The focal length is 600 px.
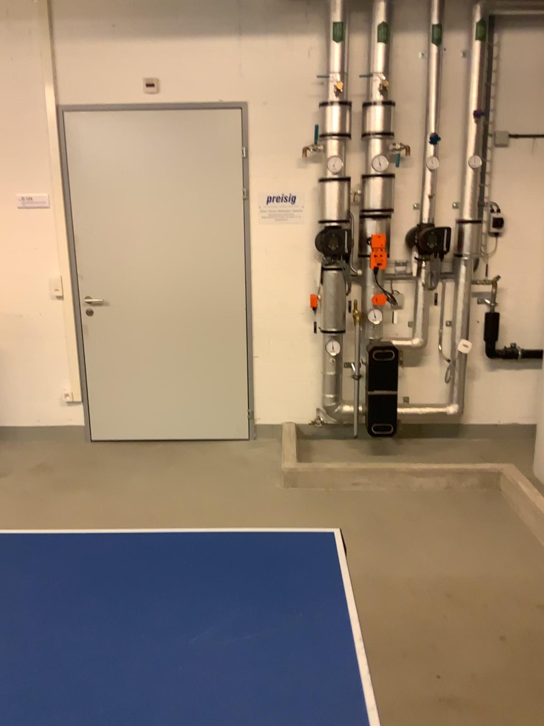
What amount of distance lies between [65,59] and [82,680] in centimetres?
374

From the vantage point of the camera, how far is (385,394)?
13.0 ft

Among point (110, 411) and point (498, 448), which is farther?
point (110, 411)

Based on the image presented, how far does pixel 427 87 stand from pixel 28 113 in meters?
2.52

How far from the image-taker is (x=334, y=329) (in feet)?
12.9

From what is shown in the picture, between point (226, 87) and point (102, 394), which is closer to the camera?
point (226, 87)

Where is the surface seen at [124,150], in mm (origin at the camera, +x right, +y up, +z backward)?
(-935, 1308, -3850)

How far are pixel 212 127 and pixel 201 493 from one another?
2.26 meters

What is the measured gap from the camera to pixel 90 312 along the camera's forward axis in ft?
13.4

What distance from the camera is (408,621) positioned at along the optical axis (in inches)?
90.5

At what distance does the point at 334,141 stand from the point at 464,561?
2.49 meters

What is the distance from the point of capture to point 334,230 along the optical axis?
378 centimetres

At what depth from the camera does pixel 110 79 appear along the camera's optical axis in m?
3.77

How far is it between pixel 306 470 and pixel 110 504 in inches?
45.3

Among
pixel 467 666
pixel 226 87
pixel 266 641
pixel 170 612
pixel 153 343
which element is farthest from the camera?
pixel 153 343

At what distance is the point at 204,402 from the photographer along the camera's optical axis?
4.23 meters

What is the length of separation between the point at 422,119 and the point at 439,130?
13 centimetres

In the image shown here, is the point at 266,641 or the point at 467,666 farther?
the point at 467,666

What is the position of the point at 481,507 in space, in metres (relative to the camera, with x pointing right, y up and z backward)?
(1.12, -0.81, -3.20)

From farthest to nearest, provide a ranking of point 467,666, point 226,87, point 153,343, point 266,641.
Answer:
point 153,343
point 226,87
point 467,666
point 266,641

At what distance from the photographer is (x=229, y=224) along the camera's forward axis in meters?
3.94

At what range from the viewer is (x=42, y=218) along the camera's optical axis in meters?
3.96

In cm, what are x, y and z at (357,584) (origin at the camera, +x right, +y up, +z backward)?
(36, -96, -254)
